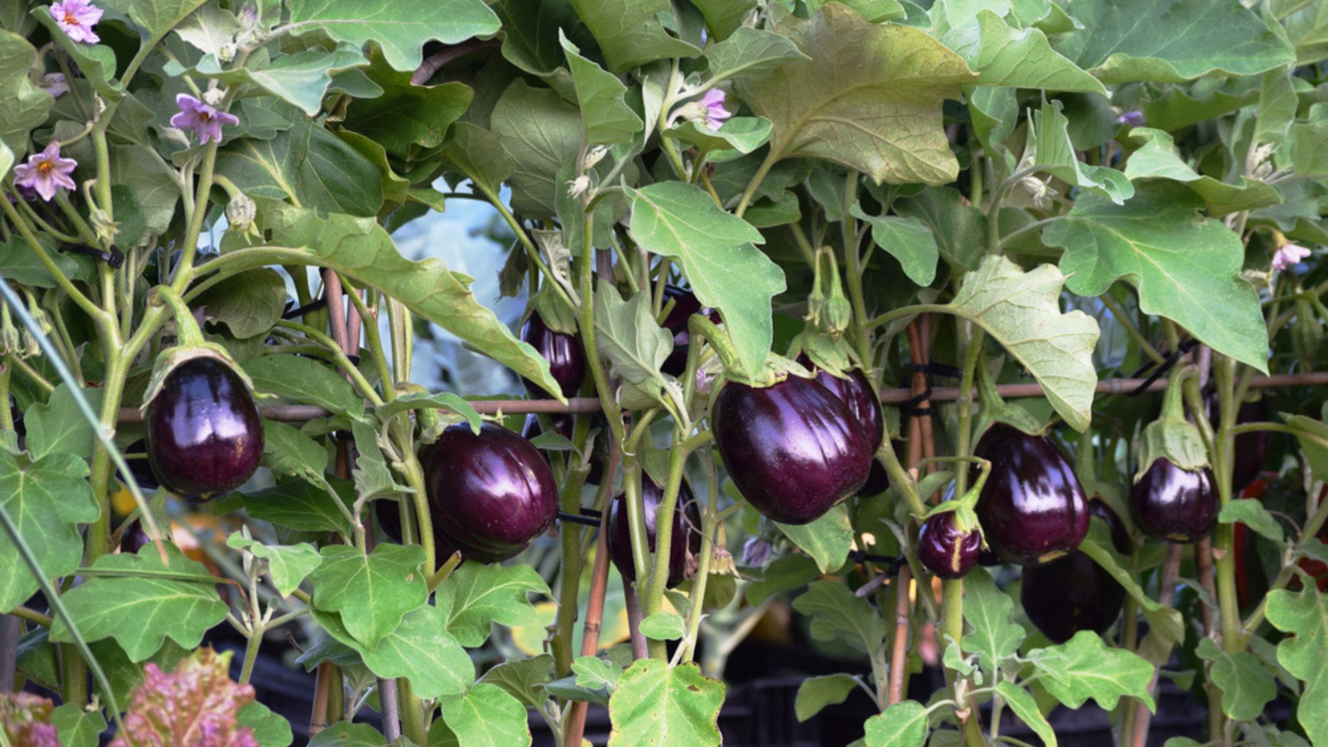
What is the true length of the green leaf located at 401,281, not its size in pixels (centimetres)? Write numbers in words.

Twenty-one centimetres.

Which is nearer to us in this shot, the green leaf located at 401,281 or the drooping leaf located at 1165,263?

The green leaf.

For a two-finger grasp, how wide is the large oval eggplant located at 790,448 (centimetres)? Write numbers in words.

Ten centimetres.

how far away is the large oval eggplant located at 790,448 from the camera in this shot
Answer in centimetres. Write numbers in words.

One hundred twenty-one centimetres.

